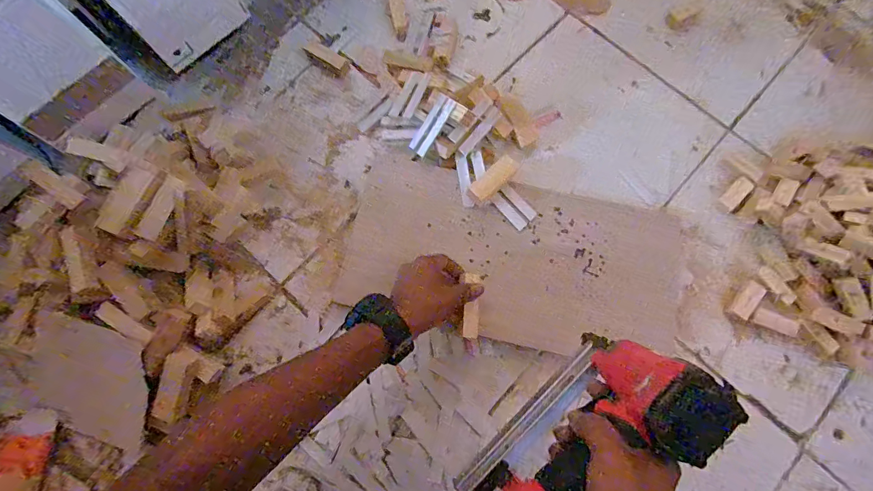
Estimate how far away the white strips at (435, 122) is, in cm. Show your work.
Endpoints: (450, 97), (415, 154)
Physical span ~ 8.9 cm
Span in pixels = sqrt((450 - 415)**2 + (154 - 97)**2) = 67 px
Focal length ~ 410 px
Depth = focal length * physical span / span in pixels = 410 * 8.9 / 67 = 54.5 cm
